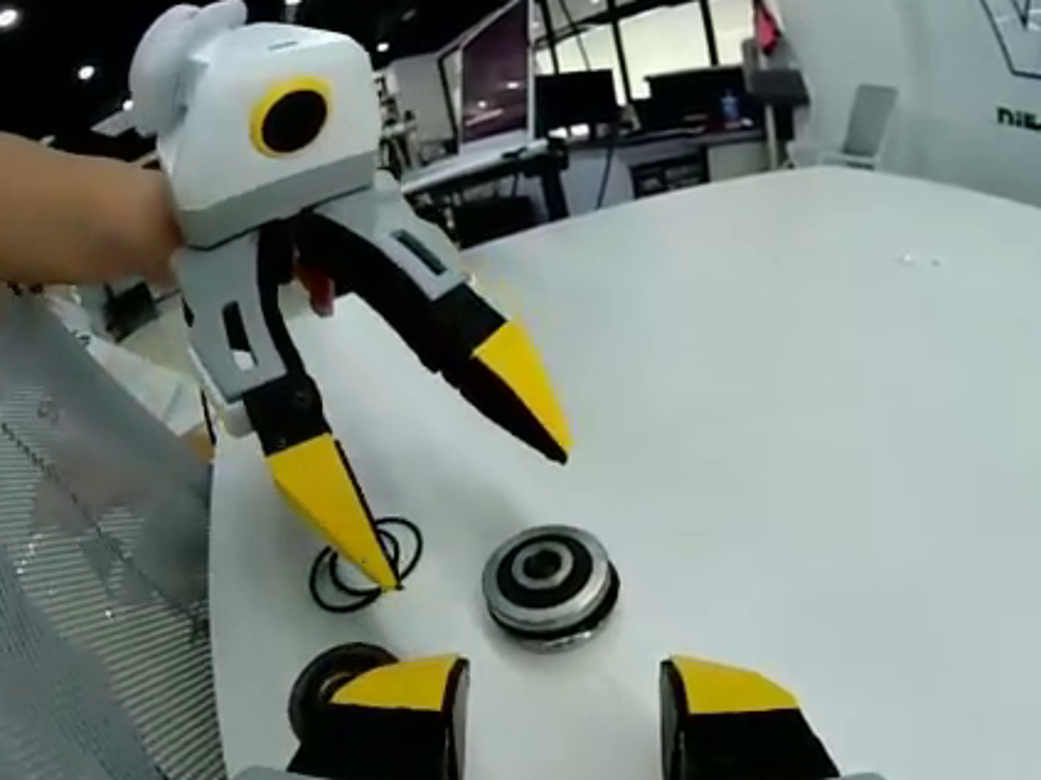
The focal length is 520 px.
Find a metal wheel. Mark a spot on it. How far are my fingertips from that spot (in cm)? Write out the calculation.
Where the fingertips would meet: at (579, 642), depth ≈ 12.5 cm
Metal wheel: at (552, 584), depth ≈ 15.3 cm
Ahead = object depth - fingertip depth = 15.3 - 12.5 = 2.8 cm
Right of the fingertips ≈ -0.7 cm
Down from the fingertips ≈ -0.7 cm
Total distance = sqrt(ahead^2 + right^2 + down^2) = sqrt(2.8^2 + (-0.7)^2 + (-0.7)^2) = 3.0 cm
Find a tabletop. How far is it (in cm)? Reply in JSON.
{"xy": [953, 417], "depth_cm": 21.2}
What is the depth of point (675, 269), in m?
0.45
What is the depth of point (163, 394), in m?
0.78
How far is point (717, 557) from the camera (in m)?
0.18
